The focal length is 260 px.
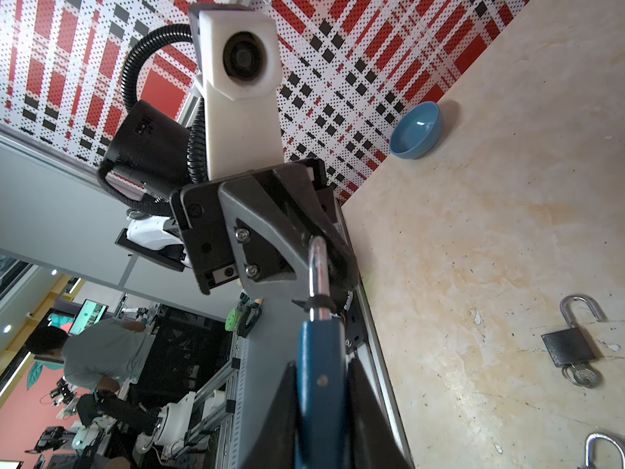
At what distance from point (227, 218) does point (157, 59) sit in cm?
57.8

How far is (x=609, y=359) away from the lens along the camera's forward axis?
232mm

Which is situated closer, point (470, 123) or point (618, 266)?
point (618, 266)

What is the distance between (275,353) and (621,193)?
26.41 inches

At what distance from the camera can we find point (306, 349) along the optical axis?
7.7 centimetres

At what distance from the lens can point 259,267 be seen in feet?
0.499

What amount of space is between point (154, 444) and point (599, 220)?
1.160 metres

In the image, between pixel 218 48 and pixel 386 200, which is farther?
pixel 386 200

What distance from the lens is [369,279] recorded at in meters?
0.519

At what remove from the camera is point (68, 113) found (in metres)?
0.578

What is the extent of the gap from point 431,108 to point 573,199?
11.98 inches

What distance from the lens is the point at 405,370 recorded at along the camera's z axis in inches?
15.15

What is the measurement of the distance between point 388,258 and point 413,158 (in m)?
0.201

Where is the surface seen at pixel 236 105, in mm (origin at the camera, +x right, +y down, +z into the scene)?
(-40, -65, 141)

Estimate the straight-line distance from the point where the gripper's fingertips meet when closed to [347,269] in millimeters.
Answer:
39

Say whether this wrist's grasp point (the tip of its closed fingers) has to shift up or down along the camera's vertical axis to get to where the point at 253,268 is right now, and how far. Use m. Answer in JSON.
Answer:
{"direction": "up", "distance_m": 0.031}

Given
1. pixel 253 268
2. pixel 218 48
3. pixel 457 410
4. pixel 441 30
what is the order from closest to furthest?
1. pixel 218 48
2. pixel 253 268
3. pixel 457 410
4. pixel 441 30

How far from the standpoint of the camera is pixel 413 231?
1.568 feet

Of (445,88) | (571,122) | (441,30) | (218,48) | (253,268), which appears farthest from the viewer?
(445,88)

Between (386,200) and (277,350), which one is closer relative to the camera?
(386,200)

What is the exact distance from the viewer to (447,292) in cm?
37.9

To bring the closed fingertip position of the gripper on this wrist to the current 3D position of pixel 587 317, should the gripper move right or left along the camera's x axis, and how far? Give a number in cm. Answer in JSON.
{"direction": "right", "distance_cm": 27.0}

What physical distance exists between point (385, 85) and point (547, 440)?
620 millimetres

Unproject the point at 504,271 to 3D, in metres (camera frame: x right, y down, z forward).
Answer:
(0.245, 0.044, 0.330)

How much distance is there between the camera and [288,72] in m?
0.565

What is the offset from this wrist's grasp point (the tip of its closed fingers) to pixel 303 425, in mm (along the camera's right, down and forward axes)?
(-4, -2, -26)

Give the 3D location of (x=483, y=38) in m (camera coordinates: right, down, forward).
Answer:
(0.375, -0.402, 0.558)
